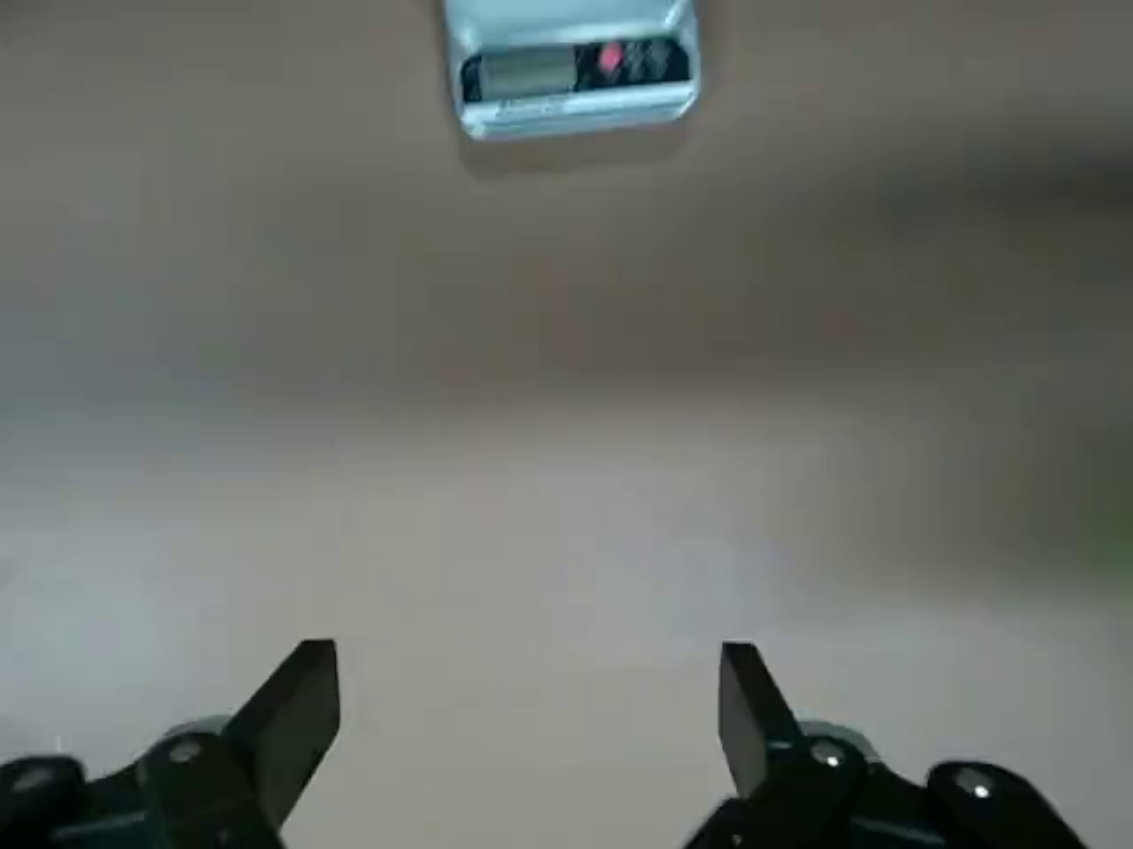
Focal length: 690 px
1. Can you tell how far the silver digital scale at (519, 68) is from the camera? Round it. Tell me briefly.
The depth of the silver digital scale at (519, 68) is 0.41 meters.
